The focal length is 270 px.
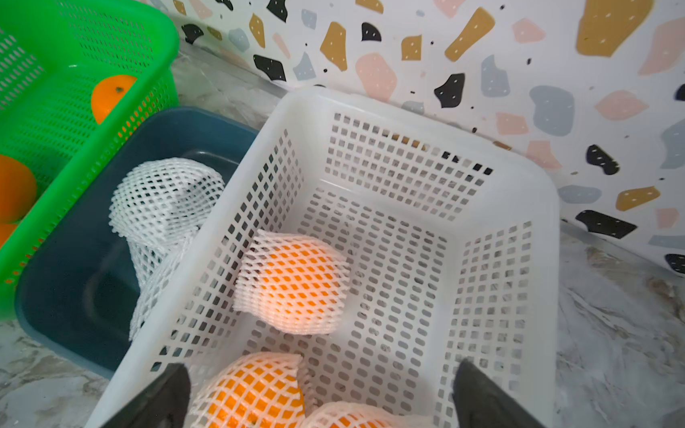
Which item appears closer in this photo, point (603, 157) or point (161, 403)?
point (161, 403)

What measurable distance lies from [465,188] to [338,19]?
0.227 m

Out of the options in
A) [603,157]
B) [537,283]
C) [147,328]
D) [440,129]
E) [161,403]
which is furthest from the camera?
[603,157]

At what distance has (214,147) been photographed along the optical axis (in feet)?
1.076

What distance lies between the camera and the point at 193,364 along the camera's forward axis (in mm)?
207

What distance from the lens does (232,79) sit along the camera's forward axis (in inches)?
15.86

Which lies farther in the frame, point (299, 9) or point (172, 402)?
point (299, 9)

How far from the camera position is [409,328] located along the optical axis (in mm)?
291

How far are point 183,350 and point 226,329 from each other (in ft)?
0.158

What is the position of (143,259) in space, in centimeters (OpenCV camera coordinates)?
(-19.6, 4.2, 25.0)

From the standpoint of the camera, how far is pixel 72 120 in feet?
1.109

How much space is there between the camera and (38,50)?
0.343 meters

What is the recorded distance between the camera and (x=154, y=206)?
210 mm

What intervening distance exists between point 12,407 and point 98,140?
24.3 cm

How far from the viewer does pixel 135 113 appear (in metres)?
0.268

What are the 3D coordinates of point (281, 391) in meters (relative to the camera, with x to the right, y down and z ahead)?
(-0.046, 0.123, 0.194)

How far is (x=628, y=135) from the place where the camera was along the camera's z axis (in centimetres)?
27.6

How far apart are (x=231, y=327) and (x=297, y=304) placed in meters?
0.080

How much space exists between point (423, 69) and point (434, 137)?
0.329 feet

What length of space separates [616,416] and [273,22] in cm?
55.7

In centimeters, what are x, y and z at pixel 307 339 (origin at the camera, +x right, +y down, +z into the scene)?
(-3.6, 11.8, 26.7)

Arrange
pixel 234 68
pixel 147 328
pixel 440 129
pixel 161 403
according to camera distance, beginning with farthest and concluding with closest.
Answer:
pixel 234 68, pixel 440 129, pixel 147 328, pixel 161 403

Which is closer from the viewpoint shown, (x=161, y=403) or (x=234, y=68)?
(x=161, y=403)
